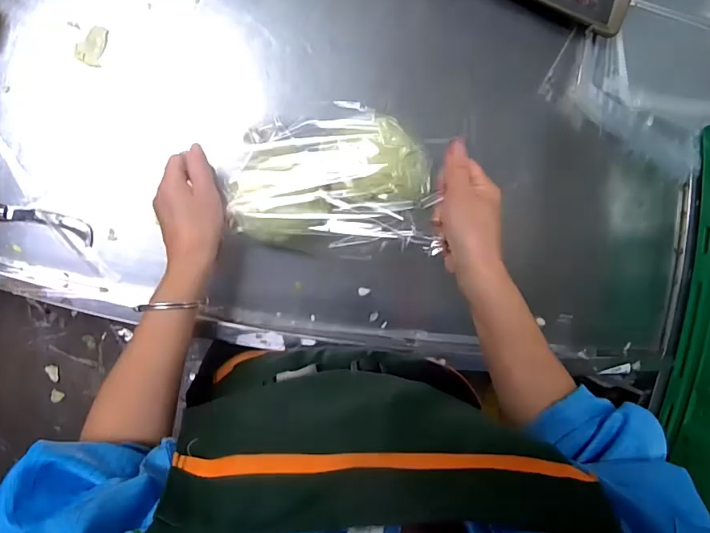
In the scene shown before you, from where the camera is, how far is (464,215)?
41.0 cm

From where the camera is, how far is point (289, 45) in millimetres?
517

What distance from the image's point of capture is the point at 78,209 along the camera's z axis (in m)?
0.48

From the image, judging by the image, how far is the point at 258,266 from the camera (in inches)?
20.73

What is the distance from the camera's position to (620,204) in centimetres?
63.6

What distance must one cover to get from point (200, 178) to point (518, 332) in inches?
11.79

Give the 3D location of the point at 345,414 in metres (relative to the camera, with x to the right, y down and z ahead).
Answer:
(-0.003, 0.090, 0.295)

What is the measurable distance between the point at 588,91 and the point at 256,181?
1.493 feet

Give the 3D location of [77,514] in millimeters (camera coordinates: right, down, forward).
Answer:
(-122, 125, 188)

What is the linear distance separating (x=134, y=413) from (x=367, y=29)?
46.9 cm

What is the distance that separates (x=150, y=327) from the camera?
37.6 cm

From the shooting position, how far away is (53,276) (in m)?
0.49

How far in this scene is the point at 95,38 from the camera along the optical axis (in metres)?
0.46

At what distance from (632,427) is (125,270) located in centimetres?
50.8

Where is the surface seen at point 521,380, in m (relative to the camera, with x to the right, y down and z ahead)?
(0.135, 0.093, 0.376)

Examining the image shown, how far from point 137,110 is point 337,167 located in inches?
9.74

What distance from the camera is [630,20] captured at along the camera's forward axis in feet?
1.90
